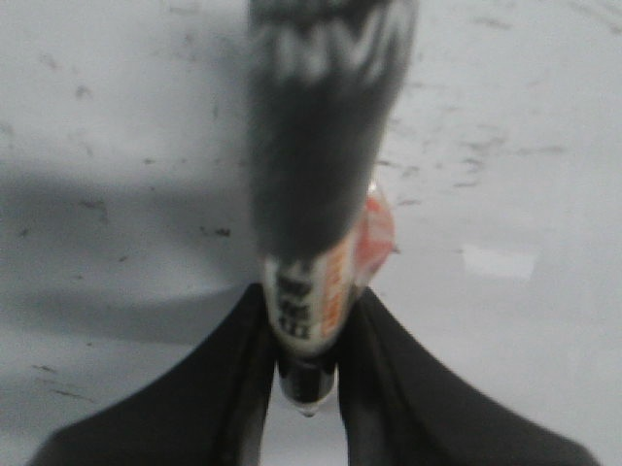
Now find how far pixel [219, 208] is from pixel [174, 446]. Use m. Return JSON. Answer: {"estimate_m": 0.06}
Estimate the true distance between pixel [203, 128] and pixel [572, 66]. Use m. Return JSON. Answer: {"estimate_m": 0.07}
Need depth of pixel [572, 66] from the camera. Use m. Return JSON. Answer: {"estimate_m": 0.09}
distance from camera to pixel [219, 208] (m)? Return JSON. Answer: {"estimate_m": 0.11}
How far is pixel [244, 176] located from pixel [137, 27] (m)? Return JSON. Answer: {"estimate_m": 0.04}
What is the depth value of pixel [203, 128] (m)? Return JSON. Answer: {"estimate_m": 0.10}
